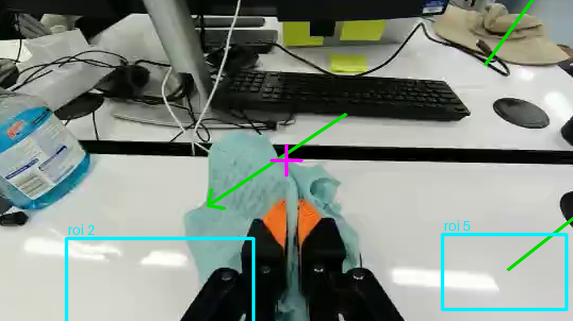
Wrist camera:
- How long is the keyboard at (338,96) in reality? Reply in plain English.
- In the real world, the longest dimension of the keyboard at (338,96) is about 0.427 m.
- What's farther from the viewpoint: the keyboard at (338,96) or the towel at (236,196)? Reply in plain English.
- Comparing the towel at (236,196) and the keyboard at (338,96), the more distant object is the keyboard.
